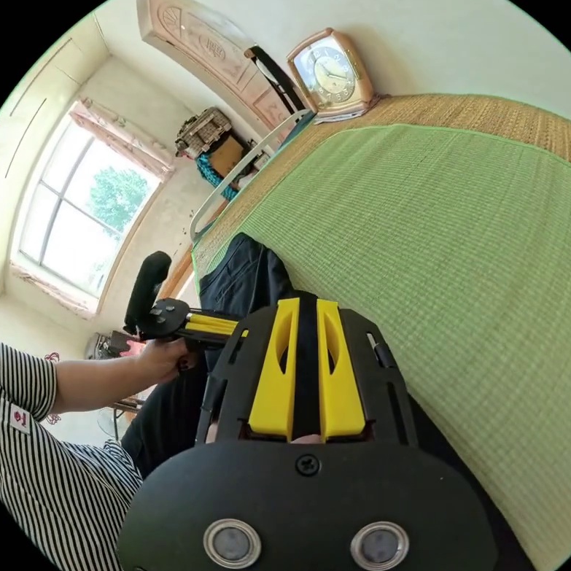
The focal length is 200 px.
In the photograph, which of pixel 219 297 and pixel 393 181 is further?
pixel 219 297

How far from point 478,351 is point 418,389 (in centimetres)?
7.4

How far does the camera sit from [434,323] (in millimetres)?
179

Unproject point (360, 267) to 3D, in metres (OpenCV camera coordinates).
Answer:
(0.107, -0.028, 0.281)

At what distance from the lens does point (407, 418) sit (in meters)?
0.052

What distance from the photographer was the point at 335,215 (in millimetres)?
374

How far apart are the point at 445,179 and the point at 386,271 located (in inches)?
7.83

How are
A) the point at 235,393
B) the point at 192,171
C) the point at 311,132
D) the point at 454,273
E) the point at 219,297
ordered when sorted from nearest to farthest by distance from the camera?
1. the point at 235,393
2. the point at 454,273
3. the point at 219,297
4. the point at 311,132
5. the point at 192,171

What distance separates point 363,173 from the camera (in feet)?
1.261

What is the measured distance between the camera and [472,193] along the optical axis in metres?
0.203

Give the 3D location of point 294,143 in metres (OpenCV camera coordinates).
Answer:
(0.025, -0.633, 0.801)

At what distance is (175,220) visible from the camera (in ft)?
8.969

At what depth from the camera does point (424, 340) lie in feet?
0.590

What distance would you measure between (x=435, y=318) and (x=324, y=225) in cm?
26.3

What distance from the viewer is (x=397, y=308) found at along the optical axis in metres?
0.216

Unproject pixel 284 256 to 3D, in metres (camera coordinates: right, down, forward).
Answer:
(-0.002, -0.059, 0.414)

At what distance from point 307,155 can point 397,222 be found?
50.5cm

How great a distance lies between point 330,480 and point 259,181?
0.916 m

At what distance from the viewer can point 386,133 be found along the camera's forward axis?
40.5 cm

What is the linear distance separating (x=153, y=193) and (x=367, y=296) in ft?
10.430

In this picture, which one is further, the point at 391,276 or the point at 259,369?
the point at 391,276

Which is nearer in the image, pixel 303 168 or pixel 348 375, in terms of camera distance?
pixel 348 375

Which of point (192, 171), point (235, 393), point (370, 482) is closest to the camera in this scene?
point (370, 482)
